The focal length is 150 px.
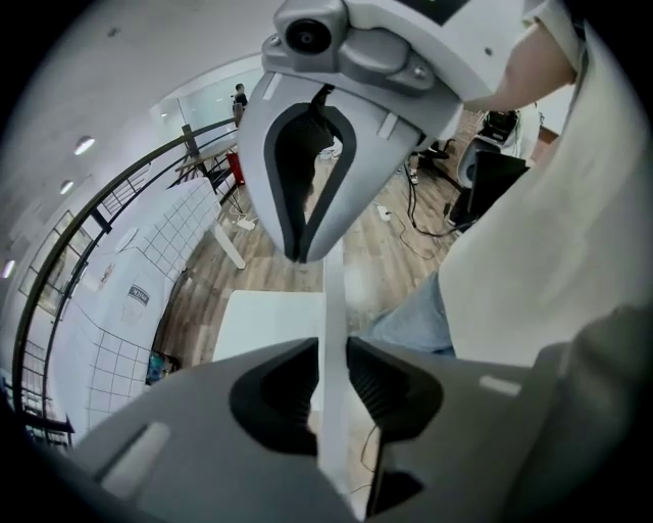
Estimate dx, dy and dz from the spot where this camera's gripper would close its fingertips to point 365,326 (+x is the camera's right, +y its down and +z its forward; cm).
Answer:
(20.7, 34.0, 75.4)

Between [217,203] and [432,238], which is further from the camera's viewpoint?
[432,238]

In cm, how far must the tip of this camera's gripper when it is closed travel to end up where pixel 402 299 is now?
99.0

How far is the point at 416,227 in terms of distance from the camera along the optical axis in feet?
4.464

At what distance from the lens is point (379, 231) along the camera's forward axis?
52.74 inches

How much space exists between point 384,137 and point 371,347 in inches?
4.56

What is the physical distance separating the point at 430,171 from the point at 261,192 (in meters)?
3.319

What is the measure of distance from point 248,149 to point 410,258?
50.13 inches

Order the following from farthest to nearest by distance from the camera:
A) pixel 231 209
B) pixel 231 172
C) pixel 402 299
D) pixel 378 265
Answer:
pixel 231 172 > pixel 231 209 > pixel 378 265 > pixel 402 299

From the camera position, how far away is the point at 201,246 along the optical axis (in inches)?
50.97

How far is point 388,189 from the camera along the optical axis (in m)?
1.808

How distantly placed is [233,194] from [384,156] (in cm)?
241.7

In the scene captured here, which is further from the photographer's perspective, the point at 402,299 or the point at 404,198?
the point at 404,198

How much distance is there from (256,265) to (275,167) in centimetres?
119.1

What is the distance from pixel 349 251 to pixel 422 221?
35.69 inches

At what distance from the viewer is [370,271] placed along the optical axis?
3.587 ft

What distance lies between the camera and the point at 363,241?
1.267 meters

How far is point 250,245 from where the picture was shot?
50.21 inches

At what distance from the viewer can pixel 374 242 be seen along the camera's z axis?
1.259 metres

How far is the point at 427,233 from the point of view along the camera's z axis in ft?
4.323

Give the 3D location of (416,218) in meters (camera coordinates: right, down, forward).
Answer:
(0.909, -0.445, 1.455)

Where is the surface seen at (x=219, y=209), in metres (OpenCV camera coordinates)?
(-0.661, -0.305, 0.787)

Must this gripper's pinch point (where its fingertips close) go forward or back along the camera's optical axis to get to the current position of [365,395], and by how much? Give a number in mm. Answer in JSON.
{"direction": "back", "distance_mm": 51}

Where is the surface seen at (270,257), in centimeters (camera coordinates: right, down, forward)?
(-47.4, -2.1, 119.0)

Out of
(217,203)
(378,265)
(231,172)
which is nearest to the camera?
(217,203)

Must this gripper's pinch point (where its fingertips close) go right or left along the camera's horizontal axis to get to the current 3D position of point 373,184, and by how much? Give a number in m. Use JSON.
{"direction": "right", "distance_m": 0.019}

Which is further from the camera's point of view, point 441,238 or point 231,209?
point 231,209
